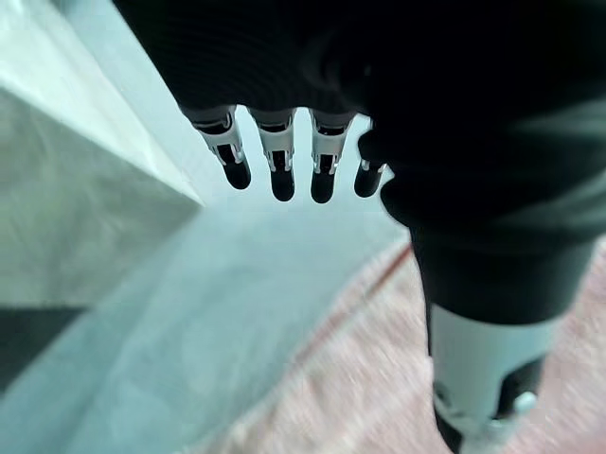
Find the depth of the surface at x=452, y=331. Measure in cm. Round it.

roughly 8 cm

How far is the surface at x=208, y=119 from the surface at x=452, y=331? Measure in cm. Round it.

roughly 10 cm

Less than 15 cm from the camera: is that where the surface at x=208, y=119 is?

yep

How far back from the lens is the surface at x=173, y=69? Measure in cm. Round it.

roughly 7 cm

